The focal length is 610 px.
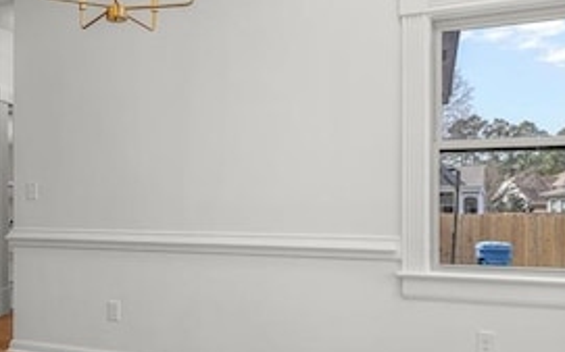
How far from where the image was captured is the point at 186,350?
11.5 feet

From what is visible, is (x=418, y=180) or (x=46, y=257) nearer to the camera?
(x=418, y=180)

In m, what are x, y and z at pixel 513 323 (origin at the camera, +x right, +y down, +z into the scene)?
(1.08, 0.72, 3.09)

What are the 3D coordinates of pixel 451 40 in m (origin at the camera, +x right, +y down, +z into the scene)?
(0.83, -0.68, 3.35)

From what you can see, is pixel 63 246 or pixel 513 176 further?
pixel 63 246

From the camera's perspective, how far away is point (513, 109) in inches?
128

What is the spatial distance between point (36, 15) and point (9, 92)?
5.36 ft

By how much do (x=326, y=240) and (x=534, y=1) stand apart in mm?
1500

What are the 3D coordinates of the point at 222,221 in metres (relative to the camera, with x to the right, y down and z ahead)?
(-0.36, 0.27, 3.50)

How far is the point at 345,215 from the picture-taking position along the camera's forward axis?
331 centimetres

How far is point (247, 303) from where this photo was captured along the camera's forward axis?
11.3 feet

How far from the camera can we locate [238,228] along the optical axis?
11.4 feet

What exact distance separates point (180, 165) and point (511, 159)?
5.77 feet

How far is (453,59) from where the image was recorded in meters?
3.35

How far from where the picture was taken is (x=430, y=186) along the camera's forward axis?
3.26m

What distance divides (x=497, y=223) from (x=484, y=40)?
0.92 meters

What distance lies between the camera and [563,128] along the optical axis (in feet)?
10.4

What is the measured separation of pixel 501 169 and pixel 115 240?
2185 millimetres

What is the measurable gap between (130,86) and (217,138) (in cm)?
68

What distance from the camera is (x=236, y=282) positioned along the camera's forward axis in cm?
346

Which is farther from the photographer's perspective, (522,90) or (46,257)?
(46,257)
